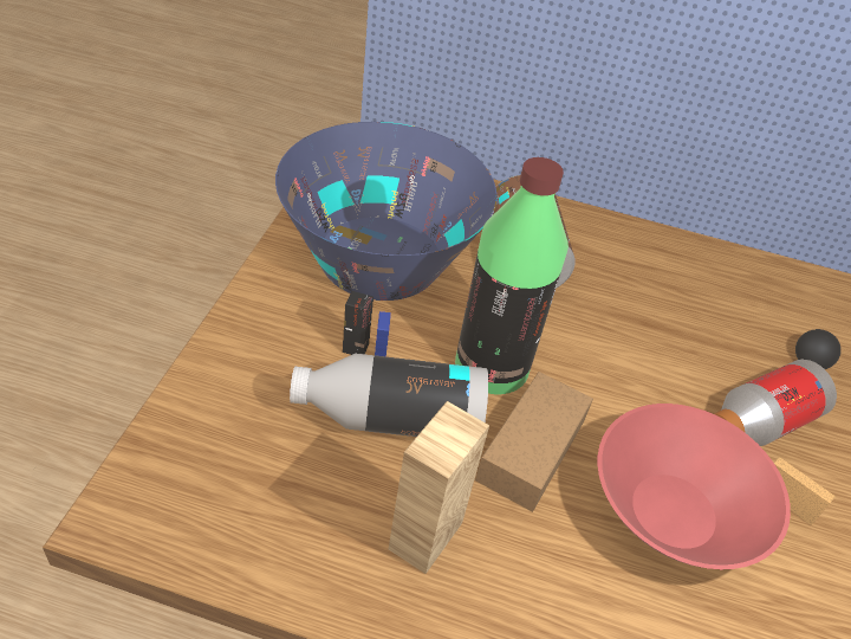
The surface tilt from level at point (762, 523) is 51 degrees.
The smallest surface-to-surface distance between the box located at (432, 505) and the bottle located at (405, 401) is 4.6 cm.
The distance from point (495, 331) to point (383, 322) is 9.8 cm.
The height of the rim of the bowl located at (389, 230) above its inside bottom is 9.1 cm.
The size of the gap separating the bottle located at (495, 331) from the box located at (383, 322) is 6.4 cm.
